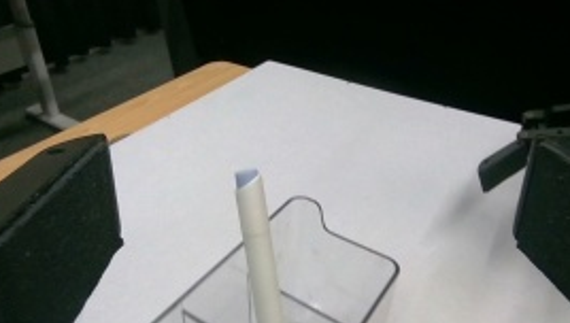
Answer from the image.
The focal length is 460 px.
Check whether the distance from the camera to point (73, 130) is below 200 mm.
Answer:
no
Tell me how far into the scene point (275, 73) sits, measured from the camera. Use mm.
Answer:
644 mm
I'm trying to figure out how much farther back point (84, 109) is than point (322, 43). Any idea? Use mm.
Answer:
1117 mm
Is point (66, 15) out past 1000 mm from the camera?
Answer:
yes
